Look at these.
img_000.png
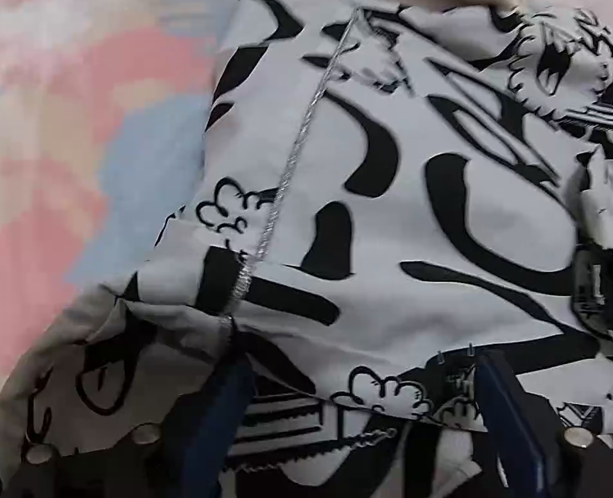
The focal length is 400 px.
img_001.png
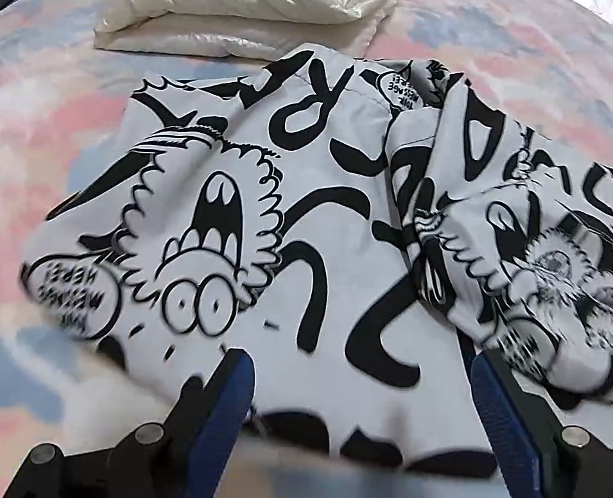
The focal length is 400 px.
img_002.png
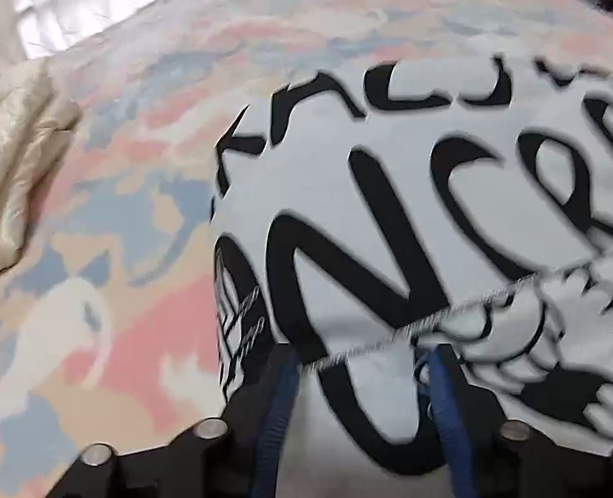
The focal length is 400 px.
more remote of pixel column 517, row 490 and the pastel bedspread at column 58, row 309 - The pastel bedspread at column 58, row 309
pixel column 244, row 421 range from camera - 8.5 centimetres
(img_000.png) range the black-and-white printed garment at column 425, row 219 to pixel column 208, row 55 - 15.7 centimetres
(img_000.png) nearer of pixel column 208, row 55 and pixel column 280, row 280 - Pixel column 280, row 280
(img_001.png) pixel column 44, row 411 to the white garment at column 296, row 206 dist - 18.0 centimetres
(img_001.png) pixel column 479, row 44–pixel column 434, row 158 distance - 32.5 centimetres
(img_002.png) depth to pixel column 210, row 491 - 6.4 centimetres
